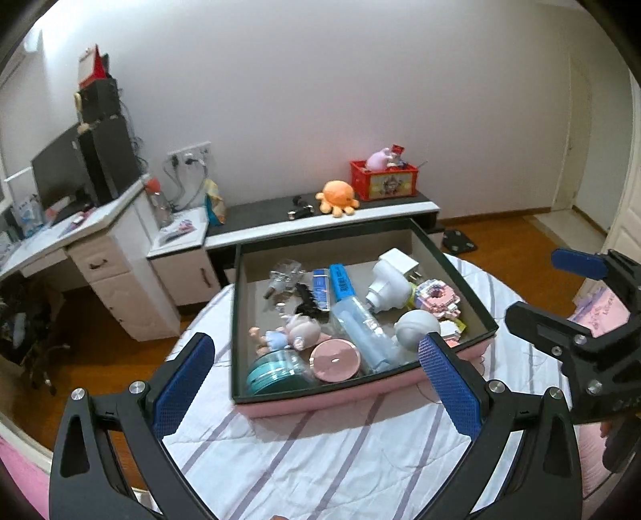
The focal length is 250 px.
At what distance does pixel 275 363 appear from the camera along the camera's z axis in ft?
0.70

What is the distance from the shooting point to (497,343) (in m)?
0.24

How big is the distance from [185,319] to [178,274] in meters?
0.31

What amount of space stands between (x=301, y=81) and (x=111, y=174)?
98.7cm

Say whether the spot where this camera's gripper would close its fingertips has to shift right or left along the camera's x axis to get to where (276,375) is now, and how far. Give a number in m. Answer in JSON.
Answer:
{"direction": "left", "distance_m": 0.034}

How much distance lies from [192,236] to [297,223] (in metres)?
0.49

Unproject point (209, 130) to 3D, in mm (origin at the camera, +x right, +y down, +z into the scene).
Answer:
(-525, -665, 1023)

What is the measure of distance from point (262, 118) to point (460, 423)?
1.29 meters

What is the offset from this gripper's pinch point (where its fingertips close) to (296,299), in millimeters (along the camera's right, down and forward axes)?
(-24, 14, 204)

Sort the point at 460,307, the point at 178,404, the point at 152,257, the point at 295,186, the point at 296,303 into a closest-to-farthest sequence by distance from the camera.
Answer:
1. the point at 178,404
2. the point at 460,307
3. the point at 296,303
4. the point at 152,257
5. the point at 295,186

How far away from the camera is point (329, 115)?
111.0 cm

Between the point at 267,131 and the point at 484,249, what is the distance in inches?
63.97

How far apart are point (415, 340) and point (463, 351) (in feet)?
0.19

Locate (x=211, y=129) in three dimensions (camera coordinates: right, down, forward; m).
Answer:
(-0.515, -0.667, 1.025)

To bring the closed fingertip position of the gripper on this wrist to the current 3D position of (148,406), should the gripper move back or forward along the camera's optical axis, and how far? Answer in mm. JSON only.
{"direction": "back", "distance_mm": 73}

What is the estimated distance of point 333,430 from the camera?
0.20 metres

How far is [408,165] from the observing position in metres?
1.24

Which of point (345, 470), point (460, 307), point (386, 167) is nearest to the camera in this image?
point (345, 470)

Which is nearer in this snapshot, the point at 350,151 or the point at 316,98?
the point at 316,98

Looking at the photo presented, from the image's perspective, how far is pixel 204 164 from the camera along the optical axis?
110.7 centimetres

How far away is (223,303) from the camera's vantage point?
34.2 centimetres

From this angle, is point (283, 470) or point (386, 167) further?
point (386, 167)

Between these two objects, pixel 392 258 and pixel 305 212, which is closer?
pixel 392 258

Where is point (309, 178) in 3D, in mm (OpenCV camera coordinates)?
(-28, -471, 1312)

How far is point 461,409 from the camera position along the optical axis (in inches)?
2.54

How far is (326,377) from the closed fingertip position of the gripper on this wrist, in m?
0.09

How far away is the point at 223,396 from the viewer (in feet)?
0.76
